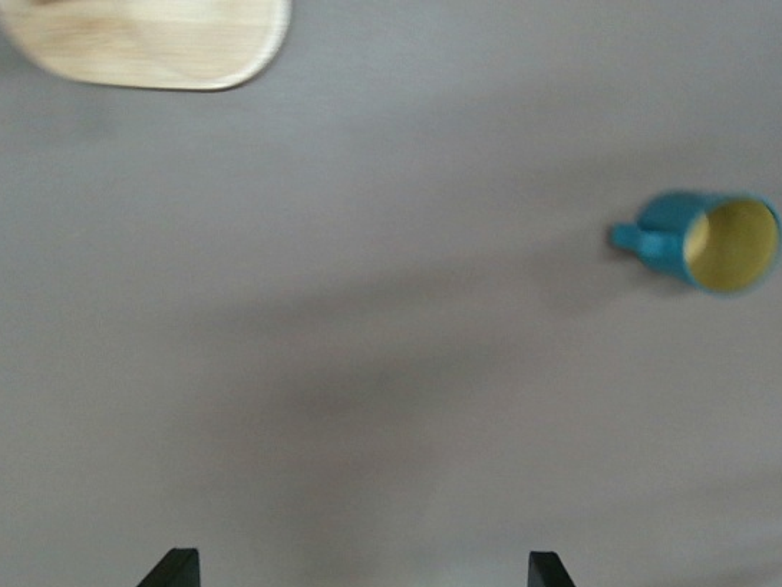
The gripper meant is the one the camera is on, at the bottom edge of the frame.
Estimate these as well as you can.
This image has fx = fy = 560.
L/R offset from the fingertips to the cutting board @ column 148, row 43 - left 0.19 metres
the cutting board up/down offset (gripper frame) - up 0.28 metres
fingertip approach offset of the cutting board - 0.29 metres
